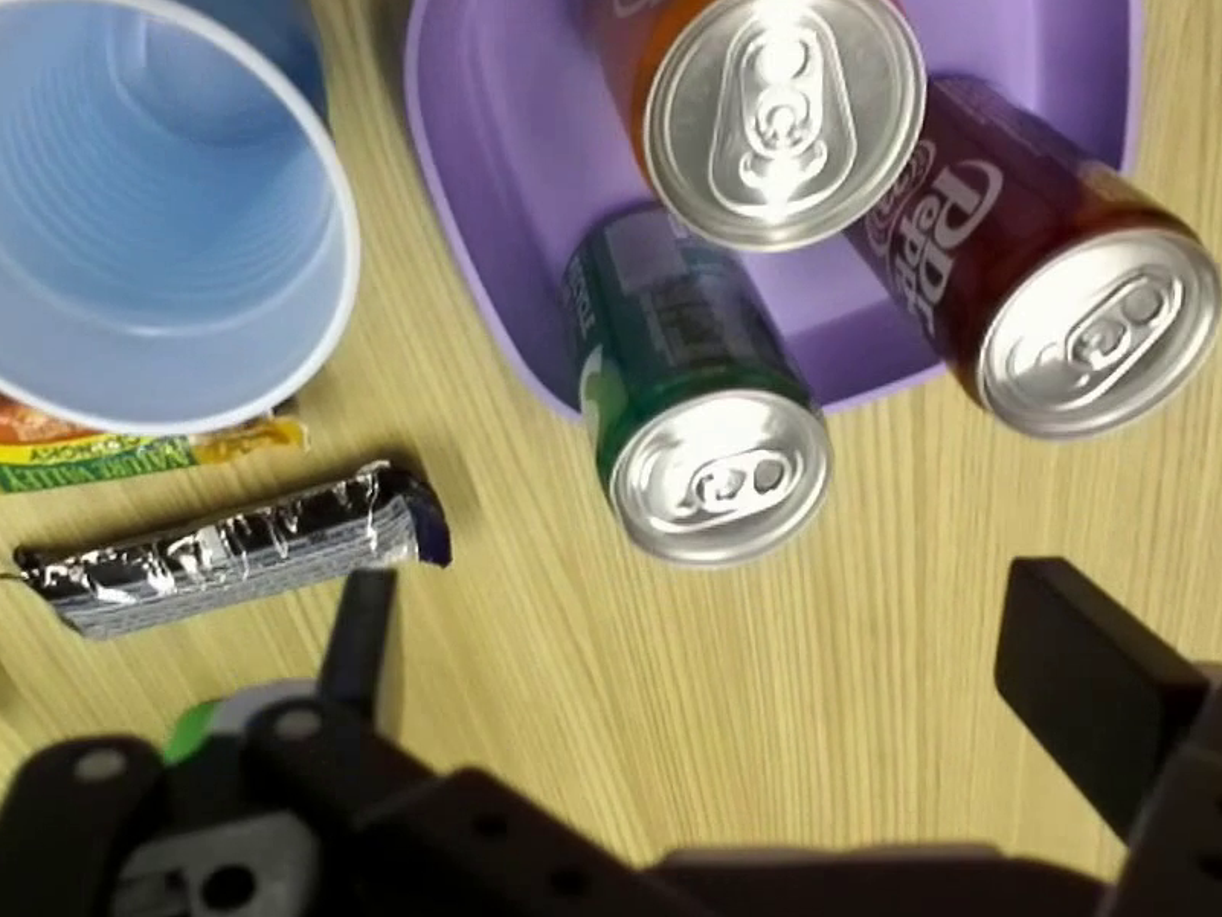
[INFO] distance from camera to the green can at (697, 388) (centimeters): 25.1
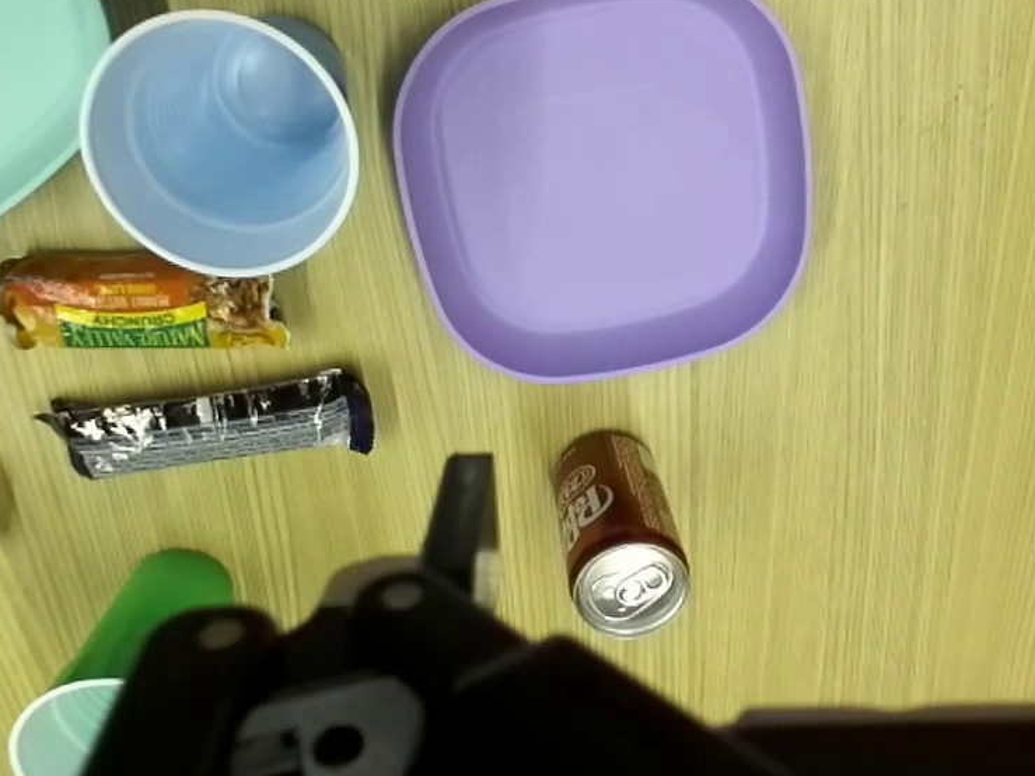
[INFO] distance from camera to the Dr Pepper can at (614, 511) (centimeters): 49.1
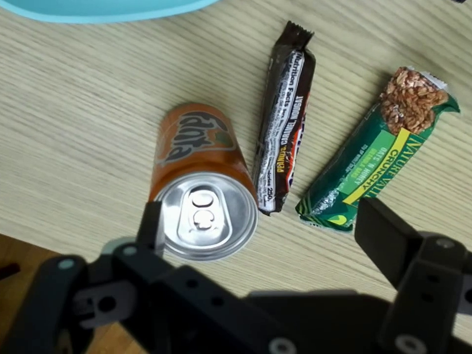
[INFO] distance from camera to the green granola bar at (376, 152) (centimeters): 25.1
